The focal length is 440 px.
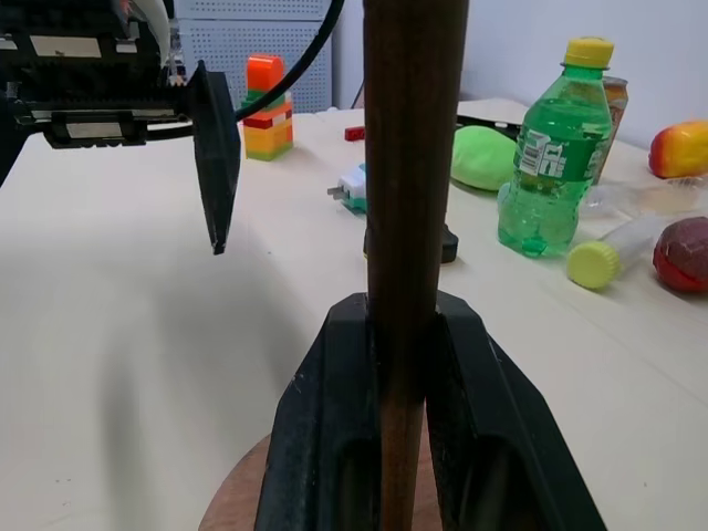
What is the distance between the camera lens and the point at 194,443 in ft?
0.66

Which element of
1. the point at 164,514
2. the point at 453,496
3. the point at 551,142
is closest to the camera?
the point at 453,496

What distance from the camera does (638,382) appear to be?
249 millimetres

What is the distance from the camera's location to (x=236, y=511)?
0.17m

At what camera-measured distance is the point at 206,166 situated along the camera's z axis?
0.490ft

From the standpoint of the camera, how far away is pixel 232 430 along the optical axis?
0.21 meters

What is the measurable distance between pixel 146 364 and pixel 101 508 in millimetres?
80

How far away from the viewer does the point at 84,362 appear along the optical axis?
24.1 centimetres

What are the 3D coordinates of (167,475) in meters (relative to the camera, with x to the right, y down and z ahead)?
(-0.078, 0.091, 0.189)

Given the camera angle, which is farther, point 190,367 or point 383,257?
point 190,367

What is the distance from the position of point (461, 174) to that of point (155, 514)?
39.8 centimetres

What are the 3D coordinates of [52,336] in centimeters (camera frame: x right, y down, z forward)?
(-17.4, 4.2, 25.6)

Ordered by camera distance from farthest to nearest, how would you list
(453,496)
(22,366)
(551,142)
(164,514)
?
1. (551,142)
2. (22,366)
3. (164,514)
4. (453,496)

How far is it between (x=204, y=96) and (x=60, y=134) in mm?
65

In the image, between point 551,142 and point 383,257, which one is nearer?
point 383,257

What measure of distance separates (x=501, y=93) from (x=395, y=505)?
920mm

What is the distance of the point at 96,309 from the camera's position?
27.9cm

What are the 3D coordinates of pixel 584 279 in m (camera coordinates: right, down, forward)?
(0.177, 0.010, 0.324)

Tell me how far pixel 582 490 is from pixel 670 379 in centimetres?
25.5

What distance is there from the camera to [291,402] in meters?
0.07

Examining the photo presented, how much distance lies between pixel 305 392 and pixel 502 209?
0.34 meters

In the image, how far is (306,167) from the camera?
508mm

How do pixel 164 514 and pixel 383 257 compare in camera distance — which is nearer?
pixel 383 257
